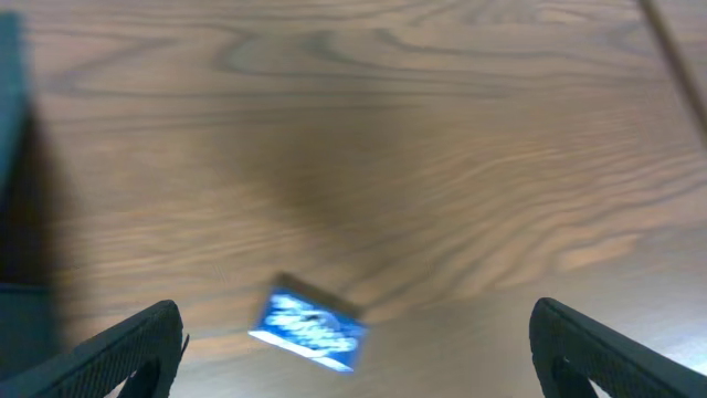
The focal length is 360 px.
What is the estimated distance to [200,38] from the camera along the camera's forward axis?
33.9 centimetres

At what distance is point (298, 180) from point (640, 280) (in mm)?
366

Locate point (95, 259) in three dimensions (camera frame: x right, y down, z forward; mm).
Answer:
(-193, 47, 269)

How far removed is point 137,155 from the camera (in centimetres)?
29.7

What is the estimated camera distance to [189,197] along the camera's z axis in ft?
0.97

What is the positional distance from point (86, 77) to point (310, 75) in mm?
195

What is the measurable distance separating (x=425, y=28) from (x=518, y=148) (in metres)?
0.17

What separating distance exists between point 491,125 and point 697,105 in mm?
318

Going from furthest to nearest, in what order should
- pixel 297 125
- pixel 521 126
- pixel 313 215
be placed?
pixel 521 126 > pixel 297 125 > pixel 313 215

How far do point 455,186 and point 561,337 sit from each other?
0.926ft

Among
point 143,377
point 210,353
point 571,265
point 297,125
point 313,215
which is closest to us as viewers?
point 143,377

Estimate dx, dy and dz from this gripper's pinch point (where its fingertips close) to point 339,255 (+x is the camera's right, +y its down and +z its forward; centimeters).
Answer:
(-0.9, 1.6, 21.5)

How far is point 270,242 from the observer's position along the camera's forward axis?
300 mm

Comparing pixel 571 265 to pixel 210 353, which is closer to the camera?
pixel 210 353

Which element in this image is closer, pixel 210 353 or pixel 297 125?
pixel 210 353

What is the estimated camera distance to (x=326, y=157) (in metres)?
0.33

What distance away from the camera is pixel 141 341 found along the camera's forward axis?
0.08 m

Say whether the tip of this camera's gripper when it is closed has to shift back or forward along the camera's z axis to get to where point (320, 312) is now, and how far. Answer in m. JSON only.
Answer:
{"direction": "forward", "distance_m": 0.177}

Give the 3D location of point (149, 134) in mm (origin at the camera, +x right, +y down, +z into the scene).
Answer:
(-171, -54, 304)

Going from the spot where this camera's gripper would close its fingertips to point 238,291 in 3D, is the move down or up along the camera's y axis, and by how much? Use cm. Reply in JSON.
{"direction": "down", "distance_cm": 4.0}

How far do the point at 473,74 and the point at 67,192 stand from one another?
0.40 meters

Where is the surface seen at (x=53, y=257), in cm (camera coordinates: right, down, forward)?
(-22.1, 4.4, 26.4)

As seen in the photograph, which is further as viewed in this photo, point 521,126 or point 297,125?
point 521,126

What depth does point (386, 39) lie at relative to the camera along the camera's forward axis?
1.262 ft

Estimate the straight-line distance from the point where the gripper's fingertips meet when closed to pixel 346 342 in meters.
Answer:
0.19

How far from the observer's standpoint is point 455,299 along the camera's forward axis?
0.32 m

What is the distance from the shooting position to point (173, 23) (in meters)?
0.34
